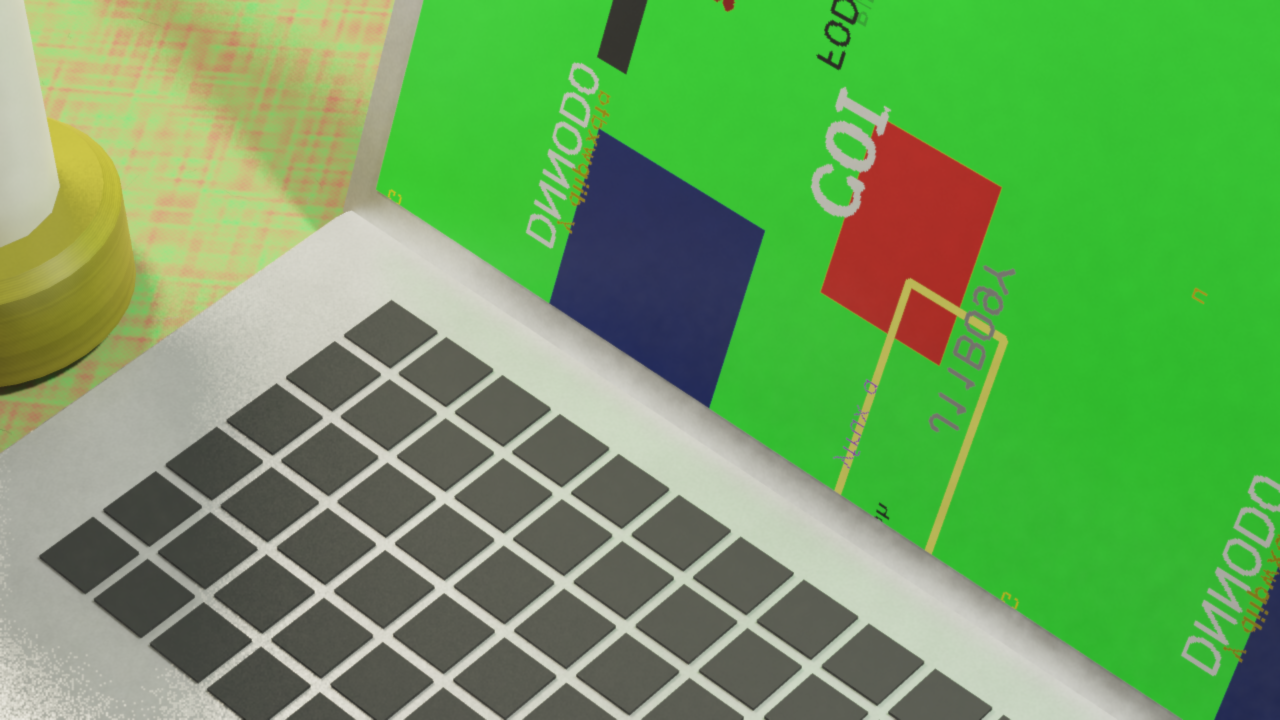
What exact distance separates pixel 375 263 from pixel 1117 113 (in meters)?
0.214

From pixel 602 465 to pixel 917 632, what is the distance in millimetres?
87

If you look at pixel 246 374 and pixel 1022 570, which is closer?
pixel 1022 570

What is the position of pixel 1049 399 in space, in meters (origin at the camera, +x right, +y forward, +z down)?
(0.087, 0.706, 0.008)

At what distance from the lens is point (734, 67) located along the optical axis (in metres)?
0.741

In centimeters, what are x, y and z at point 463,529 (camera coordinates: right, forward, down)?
(-4.0, 75.3, 3.9)

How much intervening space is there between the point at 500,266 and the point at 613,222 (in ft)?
0.128

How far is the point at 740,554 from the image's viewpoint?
746mm

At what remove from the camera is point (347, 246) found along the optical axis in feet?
2.690

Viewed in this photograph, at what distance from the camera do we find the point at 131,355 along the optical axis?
2.663ft

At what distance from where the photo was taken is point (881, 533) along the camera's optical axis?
2.439 feet

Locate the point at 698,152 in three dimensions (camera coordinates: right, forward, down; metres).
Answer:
(0.013, 0.753, -0.047)

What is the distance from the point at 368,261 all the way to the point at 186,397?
0.061 meters

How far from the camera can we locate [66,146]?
81.3 centimetres

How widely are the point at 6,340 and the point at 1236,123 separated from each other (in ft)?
0.990

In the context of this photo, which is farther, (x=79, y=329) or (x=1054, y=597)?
(x=79, y=329)

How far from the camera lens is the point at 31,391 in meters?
0.804

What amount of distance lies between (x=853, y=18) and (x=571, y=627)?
14.8 cm

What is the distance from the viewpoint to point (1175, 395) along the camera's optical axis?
68.6cm

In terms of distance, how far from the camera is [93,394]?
78.6cm
